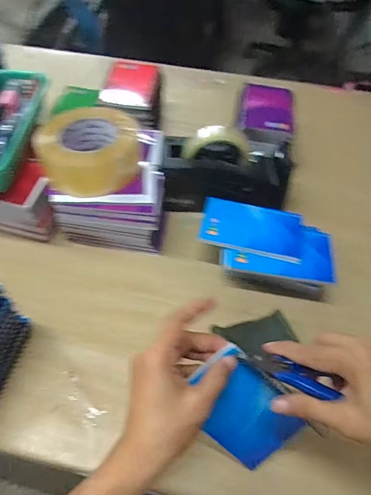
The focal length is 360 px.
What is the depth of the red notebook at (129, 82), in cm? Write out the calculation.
Endpoints: (104, 80), (157, 89)
Physical size ≈ 9.3 cm
Size in the image = √((157 - 104)² + (89 - 80)²) = 54 px
Depth = focal length · physical size / size in the image = 360 · 9.3 / 54 = 62.0 cm
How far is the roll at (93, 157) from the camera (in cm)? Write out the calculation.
Endpoints: (33, 150), (141, 150)
Physical size ≈ 14.1 cm
Size in the image = 141 - 33 = 108 px
Depth = focal length · physical size / size in the image = 360 · 14.1 / 108 = 47.0 cm
